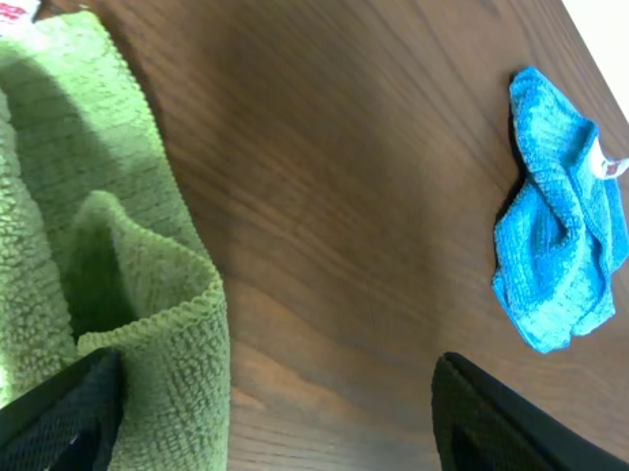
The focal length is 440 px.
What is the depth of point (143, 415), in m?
0.099
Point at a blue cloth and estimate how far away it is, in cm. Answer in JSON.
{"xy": [564, 247], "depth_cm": 28.6}
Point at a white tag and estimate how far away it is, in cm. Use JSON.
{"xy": [609, 169], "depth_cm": 31.1}
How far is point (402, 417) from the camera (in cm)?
28.1
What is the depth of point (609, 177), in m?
0.307
